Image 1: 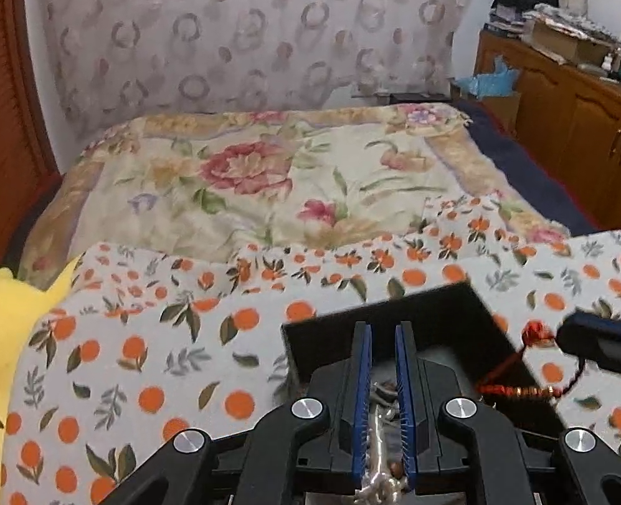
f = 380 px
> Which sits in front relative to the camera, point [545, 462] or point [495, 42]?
Point [545, 462]
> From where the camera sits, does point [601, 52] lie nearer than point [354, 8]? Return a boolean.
True
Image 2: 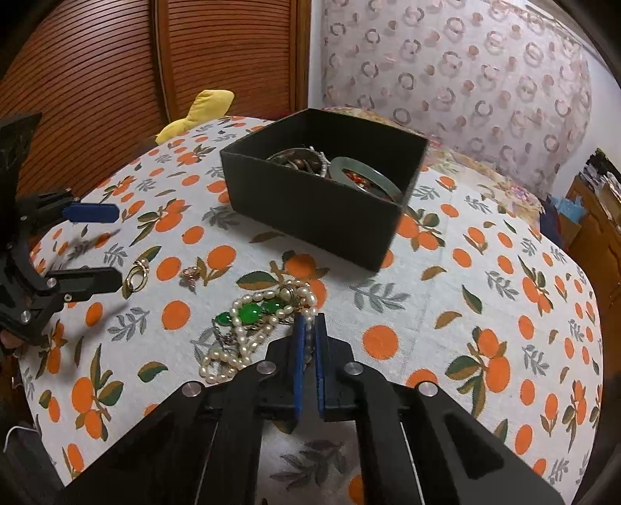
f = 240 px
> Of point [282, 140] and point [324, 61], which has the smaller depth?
Point [282, 140]
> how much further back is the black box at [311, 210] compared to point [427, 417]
9 cm
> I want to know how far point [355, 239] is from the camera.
14 cm
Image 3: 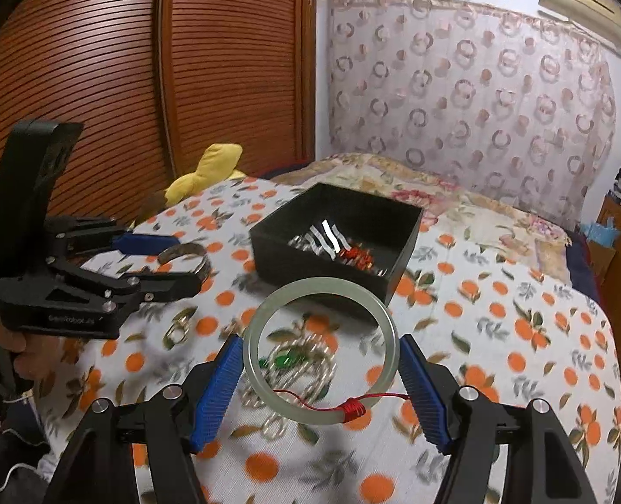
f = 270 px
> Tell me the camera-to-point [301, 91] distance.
119 cm
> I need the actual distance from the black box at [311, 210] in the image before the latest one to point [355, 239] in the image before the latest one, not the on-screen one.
3 cm
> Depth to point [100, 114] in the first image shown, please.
178 cm
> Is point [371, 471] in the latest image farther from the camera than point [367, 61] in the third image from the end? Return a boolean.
False
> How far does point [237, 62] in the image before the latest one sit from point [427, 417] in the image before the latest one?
113 cm
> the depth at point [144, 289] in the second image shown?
14 cm
